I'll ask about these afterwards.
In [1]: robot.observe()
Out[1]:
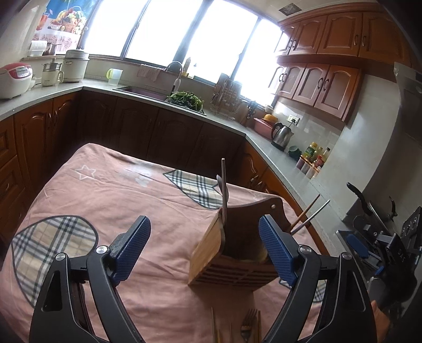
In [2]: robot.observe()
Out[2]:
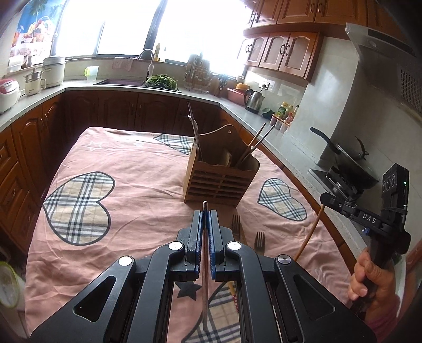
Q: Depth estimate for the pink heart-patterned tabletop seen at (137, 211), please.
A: 1.0 feet.
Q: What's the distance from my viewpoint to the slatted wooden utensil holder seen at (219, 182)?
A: 1.2 feet.
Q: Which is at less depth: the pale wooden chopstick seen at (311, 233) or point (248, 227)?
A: The pale wooden chopstick seen at (311, 233).
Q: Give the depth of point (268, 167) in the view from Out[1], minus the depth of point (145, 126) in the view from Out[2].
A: -1.4 feet.
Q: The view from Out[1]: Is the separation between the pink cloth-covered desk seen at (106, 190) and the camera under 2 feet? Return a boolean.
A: True
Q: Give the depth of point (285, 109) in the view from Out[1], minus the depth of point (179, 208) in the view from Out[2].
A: 4.2 feet.
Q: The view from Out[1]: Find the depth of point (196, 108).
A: 4.3 feet.
